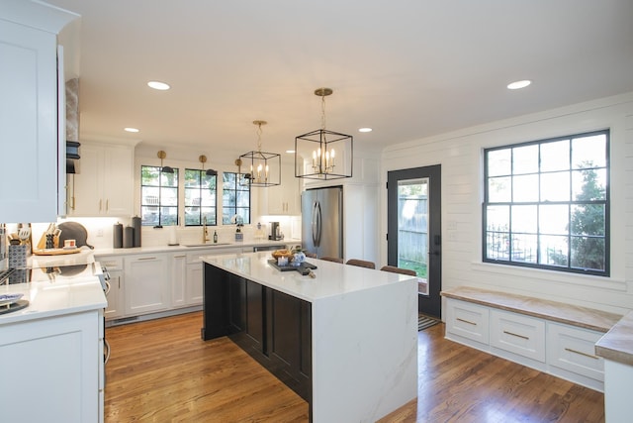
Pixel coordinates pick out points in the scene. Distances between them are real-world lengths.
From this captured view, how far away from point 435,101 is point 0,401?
3.51m

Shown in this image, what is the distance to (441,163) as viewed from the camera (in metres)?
4.33

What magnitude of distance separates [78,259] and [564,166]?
16.4 ft

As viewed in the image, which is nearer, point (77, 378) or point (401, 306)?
point (77, 378)

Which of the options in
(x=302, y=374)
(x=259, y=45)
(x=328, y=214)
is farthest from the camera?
(x=328, y=214)

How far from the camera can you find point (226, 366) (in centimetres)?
305

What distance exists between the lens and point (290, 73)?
2.41 m

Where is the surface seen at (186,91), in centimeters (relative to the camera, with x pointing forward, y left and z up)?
(275, 108, 99)

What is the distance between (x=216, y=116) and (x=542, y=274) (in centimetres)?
374

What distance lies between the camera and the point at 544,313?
294 centimetres

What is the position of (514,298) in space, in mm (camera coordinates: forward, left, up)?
(3414, -2038, -894)

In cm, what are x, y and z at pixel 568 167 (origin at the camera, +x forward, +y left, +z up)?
(330, -250, 43)

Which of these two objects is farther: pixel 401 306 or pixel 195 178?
pixel 195 178

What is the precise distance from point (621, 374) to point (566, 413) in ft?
4.26

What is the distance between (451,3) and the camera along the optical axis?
1.63 m

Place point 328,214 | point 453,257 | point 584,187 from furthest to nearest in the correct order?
point 328,214, point 453,257, point 584,187

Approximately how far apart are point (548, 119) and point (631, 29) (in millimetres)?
1621

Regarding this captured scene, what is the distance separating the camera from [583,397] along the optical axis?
252 centimetres

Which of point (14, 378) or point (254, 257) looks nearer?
point (14, 378)

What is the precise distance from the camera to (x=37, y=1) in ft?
5.16

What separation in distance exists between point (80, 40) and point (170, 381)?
101 inches

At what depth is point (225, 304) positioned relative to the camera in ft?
12.3

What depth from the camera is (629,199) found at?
288cm
